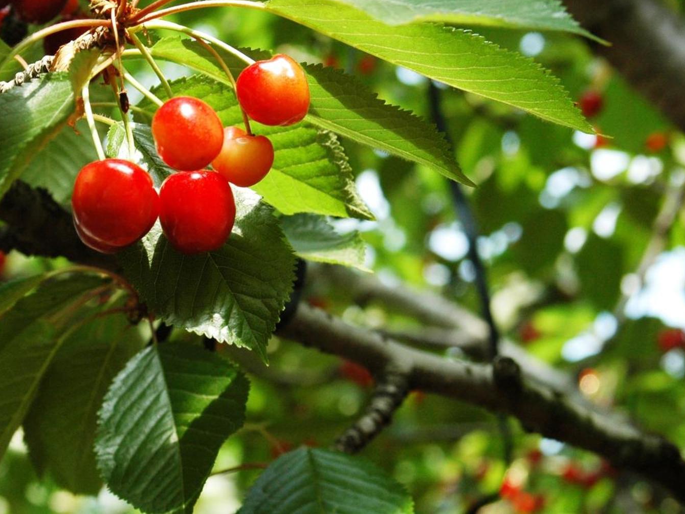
- What depth would a depth sensor at the camera report for the spot at pixel (59,203)? A rough figure will do. Reply in plain English.
- The range from the camera to the spot at pixel (59,203) is 410 millimetres.
- Compute the depth difference, the spot at pixel (96,367) minus the spot at pixel (299,189). A rough figure will do. Reply in plain English.
- Taking the spot at pixel (299,189) as the reference, the spot at pixel (96,367) is farther away by 63 millimetres.
- Distance of the cherry near (113,204) from the lens? A rough figure will do. Reply in plain English.
- The depth of the cherry near (113,204) is 286 millimetres.
